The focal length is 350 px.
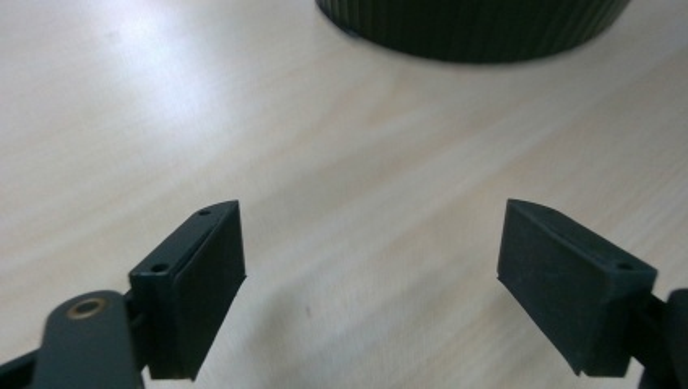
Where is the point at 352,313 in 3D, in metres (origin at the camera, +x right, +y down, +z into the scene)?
(0.003, 0.041, 0.123)

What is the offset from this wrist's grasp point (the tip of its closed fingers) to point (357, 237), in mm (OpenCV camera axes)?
(-4, 9, 25)

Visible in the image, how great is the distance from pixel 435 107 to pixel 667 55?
13.5 cm

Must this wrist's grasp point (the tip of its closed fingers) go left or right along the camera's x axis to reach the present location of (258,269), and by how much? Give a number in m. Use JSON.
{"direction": "left", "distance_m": 0.042}

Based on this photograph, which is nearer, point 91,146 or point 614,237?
point 614,237

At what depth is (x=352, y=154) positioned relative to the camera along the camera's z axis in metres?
0.161

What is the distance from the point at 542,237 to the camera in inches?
3.16

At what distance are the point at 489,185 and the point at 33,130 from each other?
22.2cm

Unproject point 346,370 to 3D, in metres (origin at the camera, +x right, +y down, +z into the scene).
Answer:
(0.001, 0.057, 0.113)

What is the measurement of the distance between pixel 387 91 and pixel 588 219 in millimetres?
107

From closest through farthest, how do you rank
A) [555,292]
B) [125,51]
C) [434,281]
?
[555,292]
[434,281]
[125,51]

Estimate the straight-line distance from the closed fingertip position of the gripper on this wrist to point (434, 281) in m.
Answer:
0.036

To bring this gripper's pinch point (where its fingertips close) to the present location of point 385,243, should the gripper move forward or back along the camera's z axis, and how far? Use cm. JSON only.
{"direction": "forward", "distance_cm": 2.3}

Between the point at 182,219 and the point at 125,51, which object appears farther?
the point at 125,51

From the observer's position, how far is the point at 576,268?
2.76 inches

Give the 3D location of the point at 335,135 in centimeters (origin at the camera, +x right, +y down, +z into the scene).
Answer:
(-0.4, -2.8, 16.8)

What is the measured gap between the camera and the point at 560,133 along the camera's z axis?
0.164m

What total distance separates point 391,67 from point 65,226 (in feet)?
0.562

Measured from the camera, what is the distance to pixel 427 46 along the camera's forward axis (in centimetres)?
18.3

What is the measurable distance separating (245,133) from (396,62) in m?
0.092

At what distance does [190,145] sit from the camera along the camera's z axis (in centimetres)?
16.7

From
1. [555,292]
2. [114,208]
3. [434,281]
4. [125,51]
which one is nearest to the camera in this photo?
[555,292]

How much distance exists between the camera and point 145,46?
0.212 metres

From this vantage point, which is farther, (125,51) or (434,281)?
(125,51)

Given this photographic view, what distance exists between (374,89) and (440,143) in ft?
0.155

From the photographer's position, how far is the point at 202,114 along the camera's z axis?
0.584 feet

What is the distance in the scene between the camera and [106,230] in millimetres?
143
